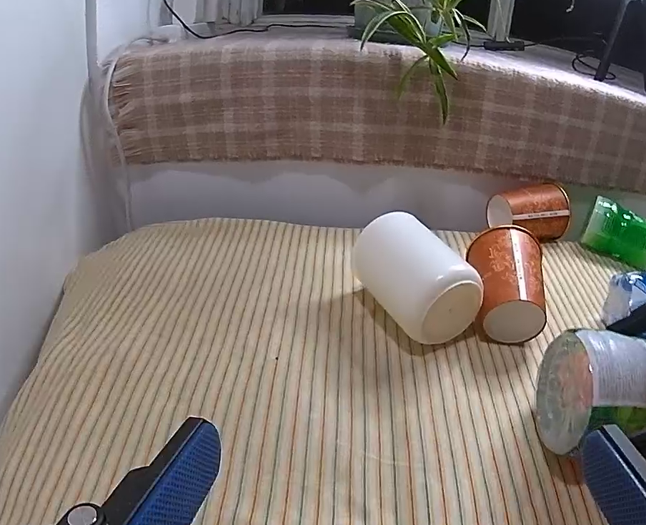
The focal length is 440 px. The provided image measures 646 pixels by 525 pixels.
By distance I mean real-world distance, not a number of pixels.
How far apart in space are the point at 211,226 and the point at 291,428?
28.4 cm

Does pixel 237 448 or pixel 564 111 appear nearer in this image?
pixel 237 448

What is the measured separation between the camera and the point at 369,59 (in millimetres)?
434

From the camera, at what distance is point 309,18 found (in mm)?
1079

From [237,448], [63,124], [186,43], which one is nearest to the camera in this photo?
[237,448]

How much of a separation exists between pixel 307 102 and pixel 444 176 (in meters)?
0.182

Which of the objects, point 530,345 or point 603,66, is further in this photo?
point 603,66

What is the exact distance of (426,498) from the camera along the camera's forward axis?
223mm

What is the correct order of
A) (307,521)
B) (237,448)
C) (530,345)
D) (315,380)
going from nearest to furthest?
(307,521), (237,448), (315,380), (530,345)

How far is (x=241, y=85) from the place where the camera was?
453mm

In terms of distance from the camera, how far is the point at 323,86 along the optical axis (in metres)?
0.452

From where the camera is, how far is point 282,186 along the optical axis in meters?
0.522

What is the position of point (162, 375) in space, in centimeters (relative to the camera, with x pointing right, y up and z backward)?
(-12.0, -7.9, -30.1)

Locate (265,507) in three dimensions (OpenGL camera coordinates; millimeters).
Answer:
(-37, -136, -221)

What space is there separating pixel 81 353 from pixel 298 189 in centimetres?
31.0

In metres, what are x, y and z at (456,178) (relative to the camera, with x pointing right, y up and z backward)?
(0.157, 0.103, -0.505)

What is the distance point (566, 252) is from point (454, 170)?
165mm

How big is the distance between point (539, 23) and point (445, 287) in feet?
3.764

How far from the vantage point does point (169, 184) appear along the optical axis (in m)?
0.523

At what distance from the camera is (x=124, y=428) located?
26.0cm

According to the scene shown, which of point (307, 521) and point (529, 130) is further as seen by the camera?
point (529, 130)

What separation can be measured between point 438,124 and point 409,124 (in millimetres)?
33

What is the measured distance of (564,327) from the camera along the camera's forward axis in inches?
13.80
